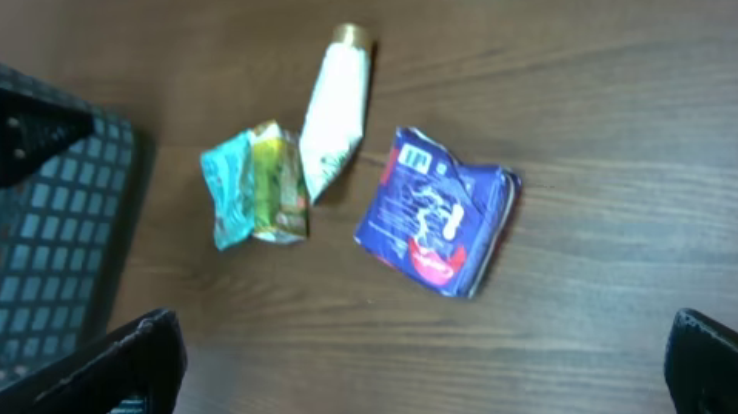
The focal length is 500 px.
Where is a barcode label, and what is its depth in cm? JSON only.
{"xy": [415, 157], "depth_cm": 47.8}
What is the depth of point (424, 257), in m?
0.450
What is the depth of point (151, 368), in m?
0.084
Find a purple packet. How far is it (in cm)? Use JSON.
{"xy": [432, 225], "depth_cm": 44.8}
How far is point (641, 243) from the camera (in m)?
0.429
